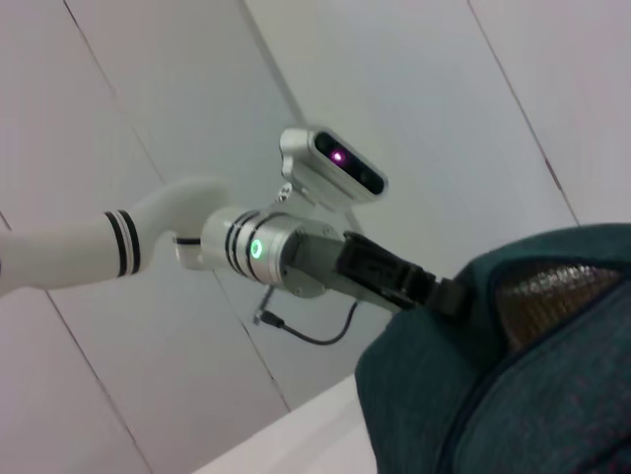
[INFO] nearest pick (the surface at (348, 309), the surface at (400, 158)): surface at (400, 158)
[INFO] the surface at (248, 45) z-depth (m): 1.5
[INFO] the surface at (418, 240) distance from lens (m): 1.3
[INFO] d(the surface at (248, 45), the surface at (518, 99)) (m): 0.9
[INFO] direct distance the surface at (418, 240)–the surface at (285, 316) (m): 0.5
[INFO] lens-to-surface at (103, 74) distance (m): 1.5
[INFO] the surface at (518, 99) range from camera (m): 0.7
